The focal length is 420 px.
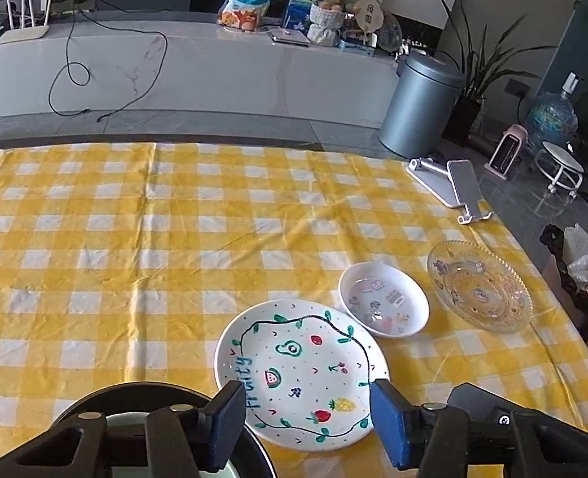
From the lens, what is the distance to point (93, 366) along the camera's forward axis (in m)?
0.293

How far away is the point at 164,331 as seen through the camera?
0.334 metres

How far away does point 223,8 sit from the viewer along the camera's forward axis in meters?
1.469

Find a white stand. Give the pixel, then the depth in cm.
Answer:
[463,189], 57.3 cm

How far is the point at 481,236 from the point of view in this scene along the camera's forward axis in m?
0.555

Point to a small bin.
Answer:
[582, 274]

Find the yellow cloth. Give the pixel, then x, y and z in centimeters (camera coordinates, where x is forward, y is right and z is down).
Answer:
[82, 263], at (36.9, -20.3, 1.8)

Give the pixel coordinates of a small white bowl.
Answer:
[384,299]

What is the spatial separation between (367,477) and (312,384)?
86 millimetres

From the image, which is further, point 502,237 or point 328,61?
point 328,61

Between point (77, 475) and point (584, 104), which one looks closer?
point (77, 475)

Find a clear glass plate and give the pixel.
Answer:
(480, 285)

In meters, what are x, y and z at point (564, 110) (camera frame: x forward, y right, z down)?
(1.839, 1.416, -0.730)

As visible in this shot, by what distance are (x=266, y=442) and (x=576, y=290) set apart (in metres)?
0.865

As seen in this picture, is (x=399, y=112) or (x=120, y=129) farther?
(x=399, y=112)

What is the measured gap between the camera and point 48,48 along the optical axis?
3.866 ft

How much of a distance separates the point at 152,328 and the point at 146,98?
1306mm

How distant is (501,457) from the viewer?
0.077 m

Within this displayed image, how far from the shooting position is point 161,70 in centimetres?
136.6

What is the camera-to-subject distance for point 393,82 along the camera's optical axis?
160.9 centimetres

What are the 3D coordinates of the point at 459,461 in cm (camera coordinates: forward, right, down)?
(6.9, 3.2, 4.2)

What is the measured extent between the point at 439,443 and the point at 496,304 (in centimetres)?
42.5
